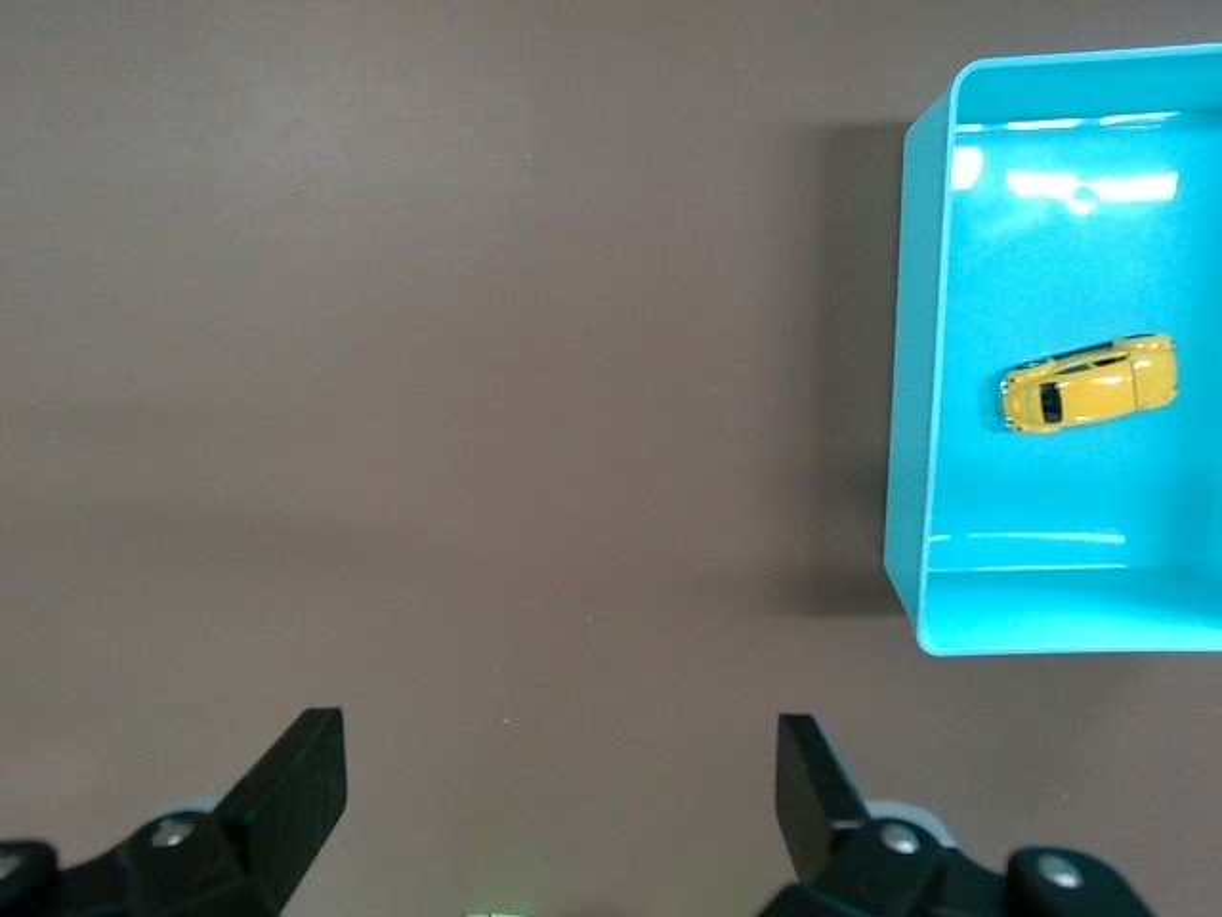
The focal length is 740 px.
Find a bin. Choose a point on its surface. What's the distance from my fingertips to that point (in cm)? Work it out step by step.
Where the fingertips would meet: at (566, 730), depth ≈ 16.4 cm
Bin: at (911, 459), depth ≈ 44.3 cm
Forward = object depth - fingertip depth = 44.3 - 16.4 = 27.9 cm
Right of the fingertips ≈ 18.9 cm
Down from the fingertips ≈ -6.1 cm
Straight-line distance = sqrt(forward^2 + right^2 + down^2) = sqrt(27.9^2 + 18.9^2 + (-6.1)^2) = 34.2 cm
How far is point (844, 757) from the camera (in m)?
0.564
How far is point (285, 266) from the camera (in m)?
0.496
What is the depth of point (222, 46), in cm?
46.5
